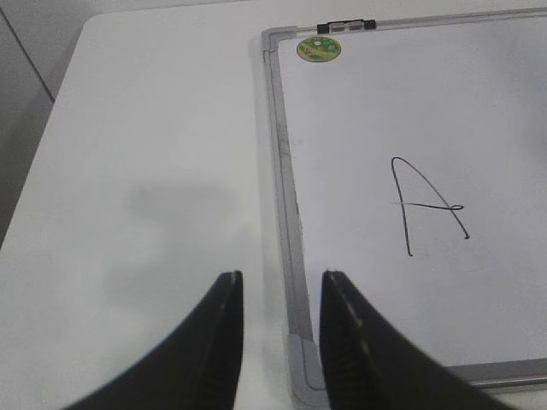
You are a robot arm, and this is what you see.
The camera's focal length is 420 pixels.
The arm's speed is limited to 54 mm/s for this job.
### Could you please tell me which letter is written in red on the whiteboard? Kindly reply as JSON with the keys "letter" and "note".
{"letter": "A", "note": "The letter is written in black, not red."}

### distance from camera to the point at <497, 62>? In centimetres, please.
Somewhere near 48.1 cm.

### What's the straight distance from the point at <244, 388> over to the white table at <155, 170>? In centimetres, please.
My estimate is 21.9 cm.

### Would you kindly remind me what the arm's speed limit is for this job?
The arm's speed limit is 54 mm/s.

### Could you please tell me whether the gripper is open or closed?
It is open.

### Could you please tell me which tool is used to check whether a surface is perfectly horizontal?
A spirit level

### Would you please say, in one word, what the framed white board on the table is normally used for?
Writing

